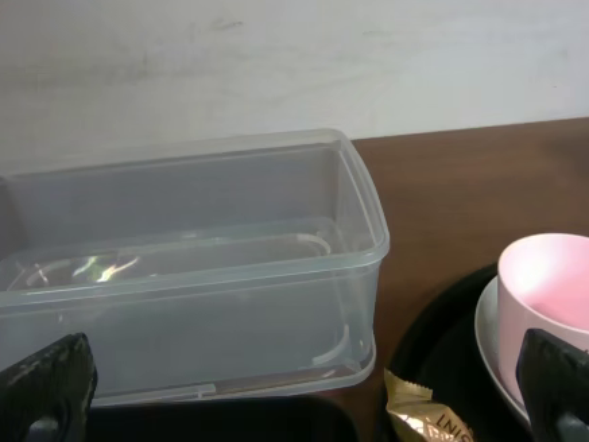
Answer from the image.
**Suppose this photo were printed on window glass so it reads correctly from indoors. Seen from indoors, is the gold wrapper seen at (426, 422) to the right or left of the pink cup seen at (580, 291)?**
left

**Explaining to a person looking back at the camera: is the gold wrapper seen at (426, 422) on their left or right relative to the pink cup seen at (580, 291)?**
right

